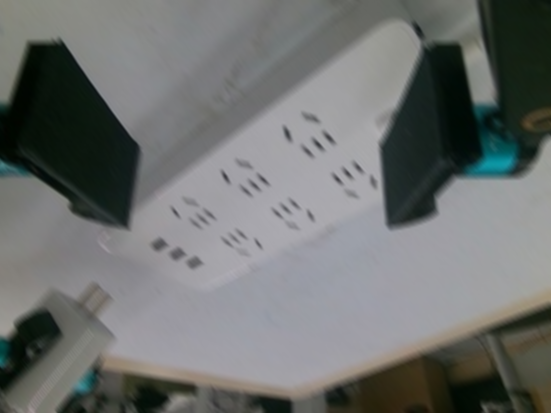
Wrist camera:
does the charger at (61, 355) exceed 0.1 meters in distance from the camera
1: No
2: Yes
2
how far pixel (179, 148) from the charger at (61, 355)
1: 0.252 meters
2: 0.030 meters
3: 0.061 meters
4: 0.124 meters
4
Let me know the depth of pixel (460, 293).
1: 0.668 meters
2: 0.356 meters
2
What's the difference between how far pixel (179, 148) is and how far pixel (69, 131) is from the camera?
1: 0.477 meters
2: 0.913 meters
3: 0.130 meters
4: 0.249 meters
3
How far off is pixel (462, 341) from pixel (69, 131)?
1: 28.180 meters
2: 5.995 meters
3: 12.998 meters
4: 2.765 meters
4
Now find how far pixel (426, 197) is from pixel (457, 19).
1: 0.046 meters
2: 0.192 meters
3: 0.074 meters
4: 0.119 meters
4
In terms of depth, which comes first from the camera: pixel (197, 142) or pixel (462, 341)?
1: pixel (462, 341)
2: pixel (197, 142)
2
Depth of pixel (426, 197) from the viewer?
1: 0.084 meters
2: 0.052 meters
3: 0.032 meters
1
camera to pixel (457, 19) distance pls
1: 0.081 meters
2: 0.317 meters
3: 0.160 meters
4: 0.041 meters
3
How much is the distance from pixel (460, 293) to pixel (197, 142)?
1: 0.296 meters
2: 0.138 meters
1
